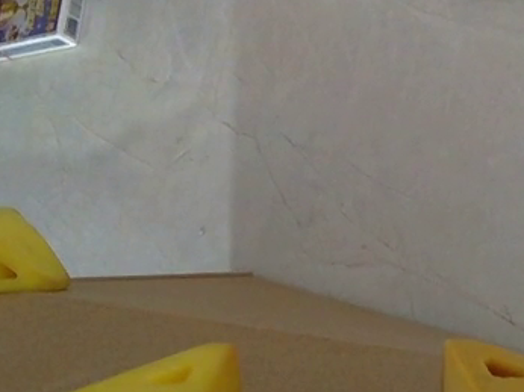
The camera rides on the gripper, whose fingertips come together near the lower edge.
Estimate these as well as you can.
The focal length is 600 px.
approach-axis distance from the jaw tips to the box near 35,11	14in
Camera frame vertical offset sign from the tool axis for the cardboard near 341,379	Down
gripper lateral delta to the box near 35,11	Left 8in
